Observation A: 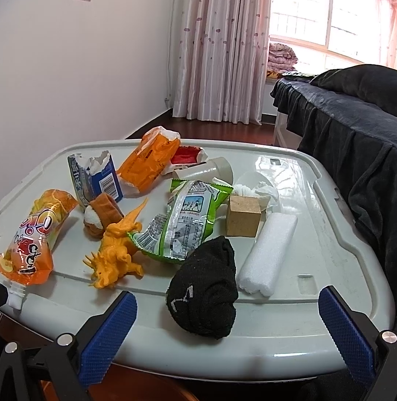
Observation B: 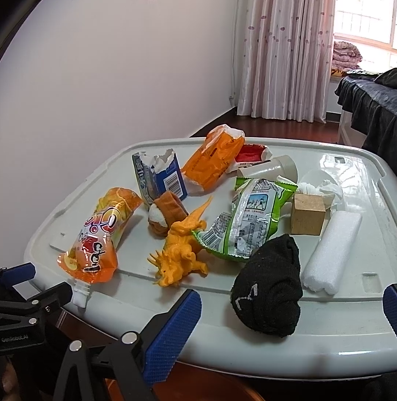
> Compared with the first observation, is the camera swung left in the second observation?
yes
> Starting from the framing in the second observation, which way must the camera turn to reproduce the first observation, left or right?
right
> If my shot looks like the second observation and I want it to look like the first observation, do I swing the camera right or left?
right
